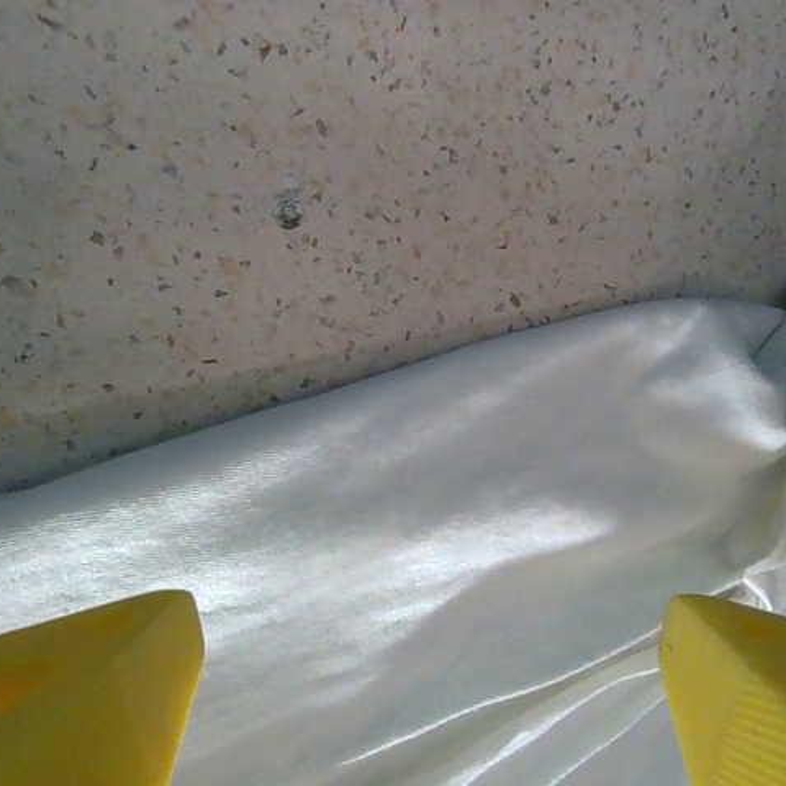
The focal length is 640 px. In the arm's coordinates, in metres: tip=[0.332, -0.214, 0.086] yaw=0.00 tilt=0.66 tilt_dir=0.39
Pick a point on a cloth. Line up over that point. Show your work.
Cloth: at (438, 475)
Going straight down, the gripper lands at: (253, 476)
Gap right in the image: about 0.054 m
Gap up in the image: about -0.012 m
Image right, in the arm's axes = (cos(yaw), sin(yaw)) = (cos(0.00), sin(0.00)) = (1.000, 0.000)
Image up, in the arm's axes = (-sin(yaw), cos(yaw)) = (0.000, 1.000)
Move = gap right * image right + gap up * image up = 0.054 * (1.000, 0.000) + (-0.012) * (0.000, 1.000) = (0.054, -0.012) m
Goal = tip + move = (0.332, -0.214) + (0.054, -0.012) = (0.386, -0.226) m
Length of the move = sqrt(0.054^2 + (-0.012)^2) = 0.055 m
Lined up before the move (within 0.02 m)? 0.055 >= 0.02, so no
